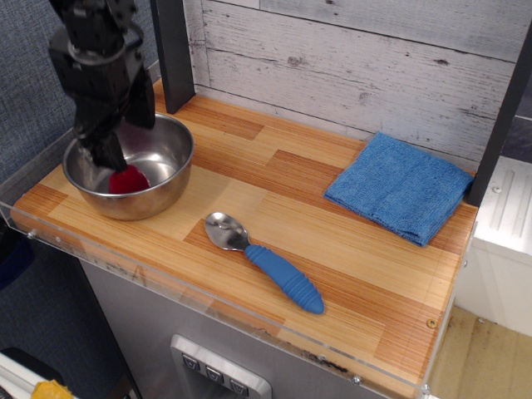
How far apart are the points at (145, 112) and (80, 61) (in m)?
0.101
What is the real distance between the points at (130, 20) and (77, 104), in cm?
7.8
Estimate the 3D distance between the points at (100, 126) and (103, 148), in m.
0.017
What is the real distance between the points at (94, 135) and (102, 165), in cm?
5.1
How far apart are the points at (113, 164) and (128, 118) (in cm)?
6.9
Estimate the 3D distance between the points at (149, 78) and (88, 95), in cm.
5.9
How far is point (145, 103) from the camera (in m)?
0.442
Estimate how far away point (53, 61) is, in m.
0.374
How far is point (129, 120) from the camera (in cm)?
46.8
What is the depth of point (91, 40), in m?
0.350
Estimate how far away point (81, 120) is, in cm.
38.0
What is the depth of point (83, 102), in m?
0.392
